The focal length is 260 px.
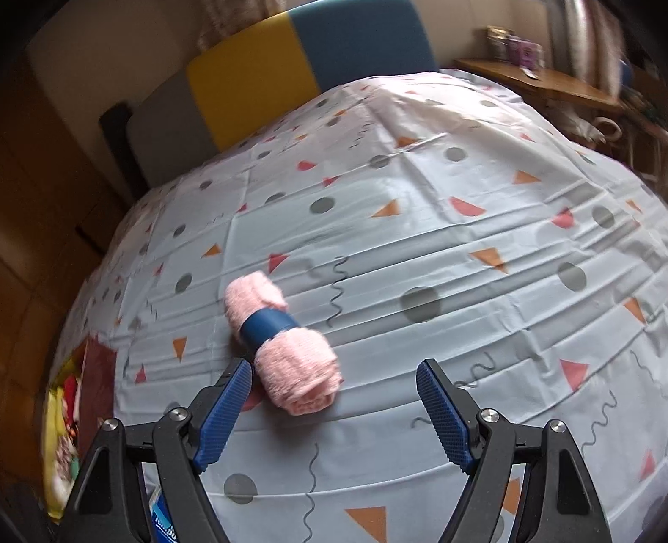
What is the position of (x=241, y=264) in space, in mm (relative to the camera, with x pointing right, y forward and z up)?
(-102, 277, 8)

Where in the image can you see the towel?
[282,345]

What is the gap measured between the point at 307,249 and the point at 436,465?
0.713 feet

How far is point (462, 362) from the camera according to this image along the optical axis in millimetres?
149

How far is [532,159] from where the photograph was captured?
0.724ft

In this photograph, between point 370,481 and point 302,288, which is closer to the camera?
point 370,481

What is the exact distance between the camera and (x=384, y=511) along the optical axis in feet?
0.339

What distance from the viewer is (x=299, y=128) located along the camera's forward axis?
0.507 metres

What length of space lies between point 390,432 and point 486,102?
1.559ft

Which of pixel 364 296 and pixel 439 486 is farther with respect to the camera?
pixel 364 296

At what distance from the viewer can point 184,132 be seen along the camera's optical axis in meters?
0.701

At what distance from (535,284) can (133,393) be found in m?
0.414

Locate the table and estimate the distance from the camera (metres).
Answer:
(462,271), 0.189 metres

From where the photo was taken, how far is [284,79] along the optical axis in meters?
0.609

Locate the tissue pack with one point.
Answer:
(164, 525)

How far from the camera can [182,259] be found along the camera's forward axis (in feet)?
1.097

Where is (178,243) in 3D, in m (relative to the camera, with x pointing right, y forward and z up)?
(-0.260, 0.381, 0.050)

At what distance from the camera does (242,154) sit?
521 mm

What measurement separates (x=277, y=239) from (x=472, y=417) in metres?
0.256

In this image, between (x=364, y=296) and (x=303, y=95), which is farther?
(x=303, y=95)
